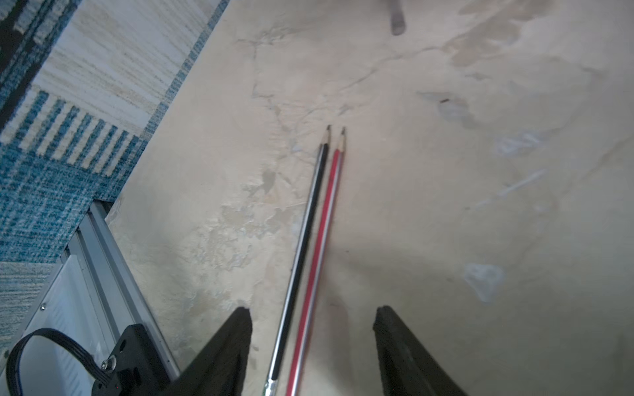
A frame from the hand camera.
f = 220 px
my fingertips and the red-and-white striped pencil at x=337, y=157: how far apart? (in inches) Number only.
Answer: 4.1
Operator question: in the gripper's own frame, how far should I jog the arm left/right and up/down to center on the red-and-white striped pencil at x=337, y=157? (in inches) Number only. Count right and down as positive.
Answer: [0.7, -1.5]
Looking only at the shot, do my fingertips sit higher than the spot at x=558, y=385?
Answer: yes
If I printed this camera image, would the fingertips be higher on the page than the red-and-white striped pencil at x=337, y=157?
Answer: no
